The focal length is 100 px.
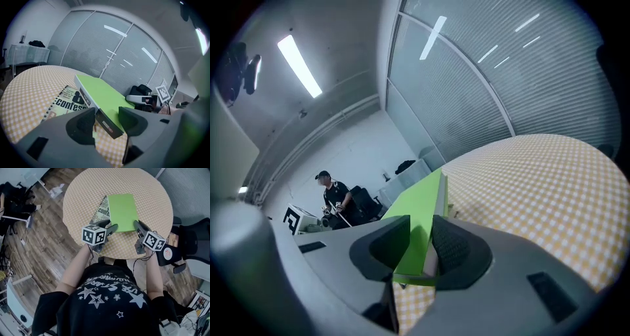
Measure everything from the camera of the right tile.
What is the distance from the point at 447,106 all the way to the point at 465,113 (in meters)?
0.226

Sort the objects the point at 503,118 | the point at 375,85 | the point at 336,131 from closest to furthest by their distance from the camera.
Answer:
the point at 503,118 < the point at 375,85 < the point at 336,131

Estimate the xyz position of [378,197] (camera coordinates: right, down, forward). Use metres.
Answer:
(-1.091, 0.811, 2.458)

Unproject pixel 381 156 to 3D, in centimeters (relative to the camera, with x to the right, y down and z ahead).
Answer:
(-101.2, -28.2, 249.7)

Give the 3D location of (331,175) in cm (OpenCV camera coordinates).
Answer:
(-237.7, 22.3, 214.6)

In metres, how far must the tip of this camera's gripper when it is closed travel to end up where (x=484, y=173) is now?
0.375

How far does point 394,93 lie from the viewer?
60.93 inches

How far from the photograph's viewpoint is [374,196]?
96.02 inches

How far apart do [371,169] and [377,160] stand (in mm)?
286

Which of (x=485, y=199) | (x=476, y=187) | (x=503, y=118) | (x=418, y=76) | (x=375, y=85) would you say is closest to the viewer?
(x=485, y=199)

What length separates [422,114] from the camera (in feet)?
4.389

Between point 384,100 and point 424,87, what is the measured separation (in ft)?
4.788

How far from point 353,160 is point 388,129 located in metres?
1.251

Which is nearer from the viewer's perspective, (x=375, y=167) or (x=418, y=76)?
(x=418, y=76)

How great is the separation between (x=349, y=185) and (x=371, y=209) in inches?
34.37

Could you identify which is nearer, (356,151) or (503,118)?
(503,118)

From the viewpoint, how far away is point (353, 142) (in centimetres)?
231.8

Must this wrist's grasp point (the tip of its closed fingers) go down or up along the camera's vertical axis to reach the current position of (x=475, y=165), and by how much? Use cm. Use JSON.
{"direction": "up", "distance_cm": 6.1}

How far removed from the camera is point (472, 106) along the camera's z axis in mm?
714

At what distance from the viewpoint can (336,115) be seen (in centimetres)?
173.2

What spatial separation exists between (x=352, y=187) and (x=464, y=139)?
8.940 feet

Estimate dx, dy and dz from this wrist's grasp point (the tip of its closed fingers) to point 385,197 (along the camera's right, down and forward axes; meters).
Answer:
(-0.721, 0.576, 1.868)

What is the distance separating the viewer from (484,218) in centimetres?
19.9

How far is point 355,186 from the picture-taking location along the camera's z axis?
2184 millimetres

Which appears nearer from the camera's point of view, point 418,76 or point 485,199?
point 485,199

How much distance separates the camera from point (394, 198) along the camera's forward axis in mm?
2042

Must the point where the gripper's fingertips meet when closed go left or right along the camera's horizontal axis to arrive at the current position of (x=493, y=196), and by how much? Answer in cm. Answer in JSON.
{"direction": "right", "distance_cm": 21.4}
